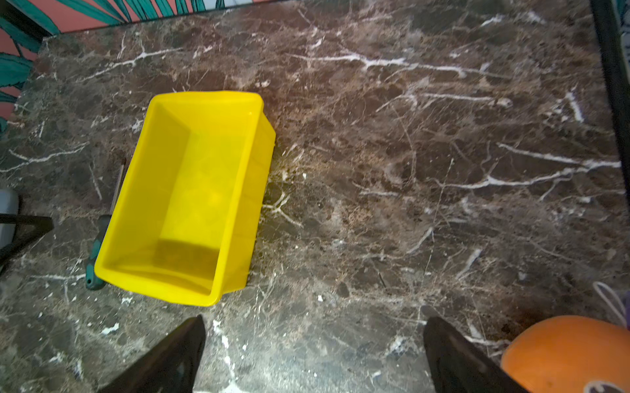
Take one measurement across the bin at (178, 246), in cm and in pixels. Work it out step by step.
Real size ≈ 24.6 cm
Edge pixels: (165, 300), (207, 92)
Apparent size = √((207 − 165)² + (300 − 92)²) = 212 px
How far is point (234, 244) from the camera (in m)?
0.25
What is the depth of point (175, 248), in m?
0.33
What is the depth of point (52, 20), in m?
0.55
